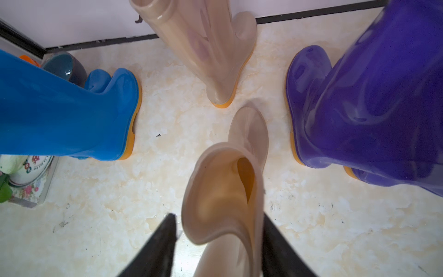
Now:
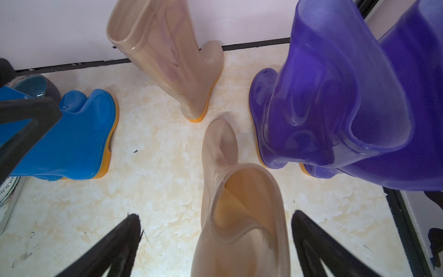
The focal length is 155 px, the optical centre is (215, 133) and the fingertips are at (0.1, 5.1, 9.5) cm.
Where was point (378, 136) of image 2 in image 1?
out of view
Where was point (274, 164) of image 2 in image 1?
[313, 163]
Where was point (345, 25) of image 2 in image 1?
out of view
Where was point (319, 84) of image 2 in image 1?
[427, 71]
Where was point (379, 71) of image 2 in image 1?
out of view
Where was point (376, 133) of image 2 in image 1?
out of view
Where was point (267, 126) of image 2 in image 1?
[314, 120]
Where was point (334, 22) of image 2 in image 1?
out of view
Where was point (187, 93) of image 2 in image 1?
[216, 75]
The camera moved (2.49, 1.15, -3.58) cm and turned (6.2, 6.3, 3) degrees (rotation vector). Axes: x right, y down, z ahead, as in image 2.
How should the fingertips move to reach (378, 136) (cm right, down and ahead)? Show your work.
In image 1: out of view, so can't triangulate
Depth ≈ 12.1 cm
Right of the camera = (x − centre x) × depth / focal length = (378 − 215) × 12.1 / 155 = 12.7 cm
Down from the camera = (y − centre y) × depth / focal length = (136 − 133) × 12.1 / 155 = 0.2 cm
From the fingertips = (right, down, depth) − fingertips = (12.7, 0.2, 12.1) − (0.1, 5.1, 9.5) = (12.6, -4.9, 2.6) cm
If I closed now, would that point be between the fingertips? no
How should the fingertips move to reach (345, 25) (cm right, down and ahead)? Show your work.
In image 1: out of view, so can't triangulate
Depth ≈ 14.6 cm
Right of the camera ≈ 12.3 cm
Down from the camera ≈ -9.5 cm
From the fingertips = (right, down, depth) − fingertips = (12.3, -9.5, 14.6) − (0.1, 5.1, 9.5) = (12.2, -14.6, 5.1) cm
If I closed now, would that point be between the fingertips? no
